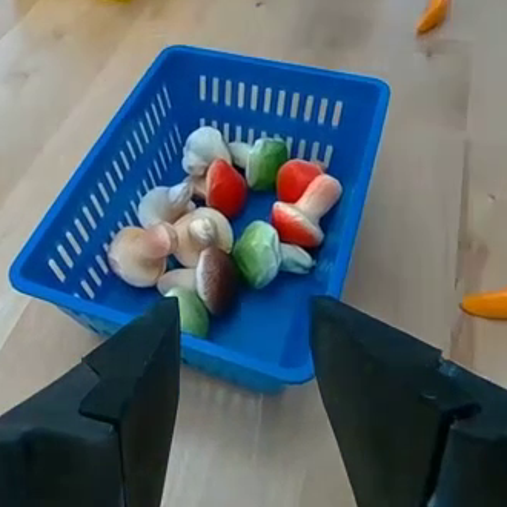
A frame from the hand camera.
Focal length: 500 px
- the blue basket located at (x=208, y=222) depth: 9 inches.
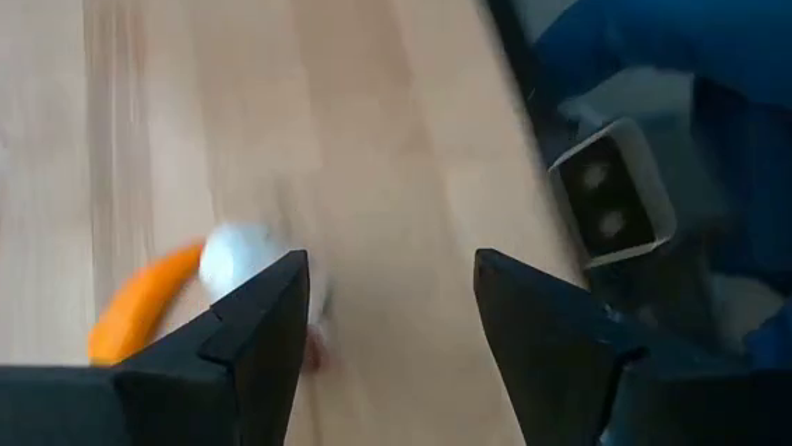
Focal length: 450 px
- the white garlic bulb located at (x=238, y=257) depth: 6 inches.
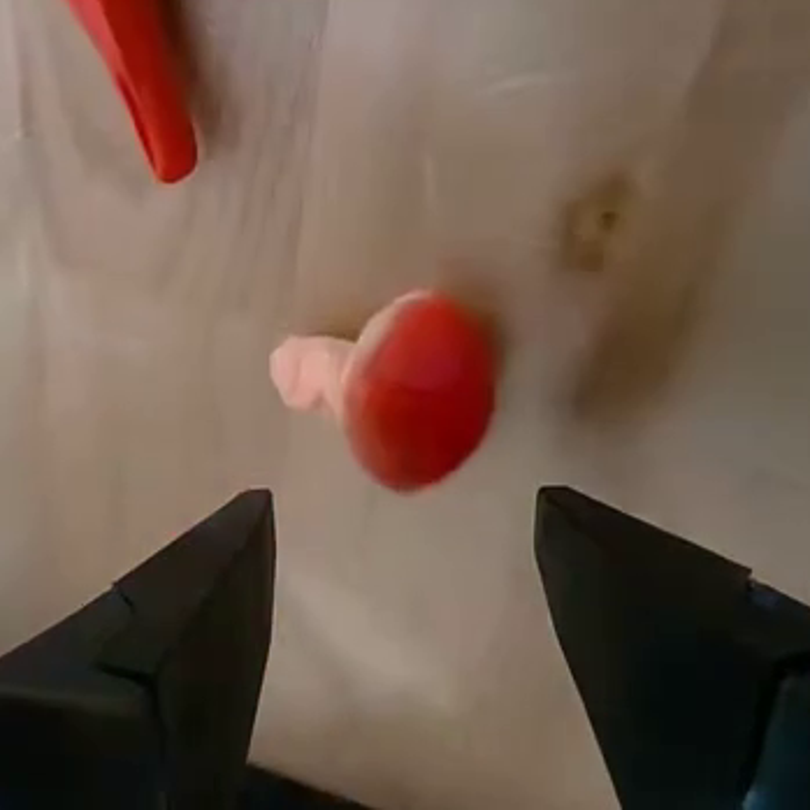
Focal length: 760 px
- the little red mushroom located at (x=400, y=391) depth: 4 inches.
